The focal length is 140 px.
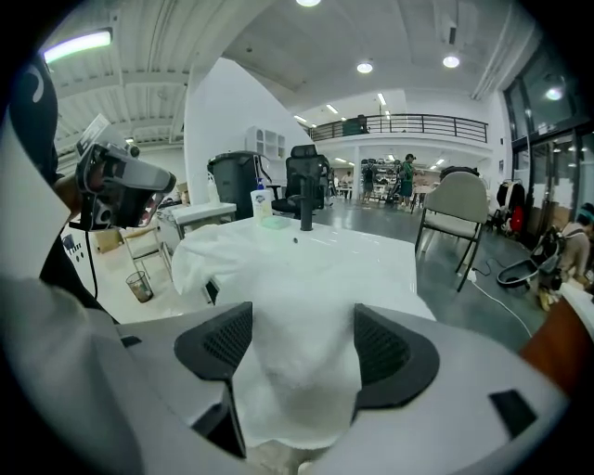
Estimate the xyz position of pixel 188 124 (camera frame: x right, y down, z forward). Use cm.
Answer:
(-132.4, -133.7, 115.3)

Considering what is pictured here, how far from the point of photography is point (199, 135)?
4.258 ft

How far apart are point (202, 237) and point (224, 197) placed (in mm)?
1377

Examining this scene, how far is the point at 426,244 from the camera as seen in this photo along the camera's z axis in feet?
4.524

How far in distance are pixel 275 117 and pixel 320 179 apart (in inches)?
106.53

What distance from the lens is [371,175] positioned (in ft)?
13.930

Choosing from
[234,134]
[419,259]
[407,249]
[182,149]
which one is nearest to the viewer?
[407,249]

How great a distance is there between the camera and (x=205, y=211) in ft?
3.106

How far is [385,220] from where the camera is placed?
2.675 metres

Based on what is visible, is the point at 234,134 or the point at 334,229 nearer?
the point at 334,229

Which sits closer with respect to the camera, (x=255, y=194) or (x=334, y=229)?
(x=334, y=229)

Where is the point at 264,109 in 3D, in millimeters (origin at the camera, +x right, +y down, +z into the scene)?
(-810, -2946, 2573)

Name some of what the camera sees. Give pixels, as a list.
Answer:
- towel [297,278]

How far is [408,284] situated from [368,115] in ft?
25.069

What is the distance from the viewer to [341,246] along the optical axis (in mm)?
392

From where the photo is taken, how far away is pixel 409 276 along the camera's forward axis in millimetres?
235

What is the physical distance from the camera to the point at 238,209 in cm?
151.1

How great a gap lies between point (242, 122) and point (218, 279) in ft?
10.837
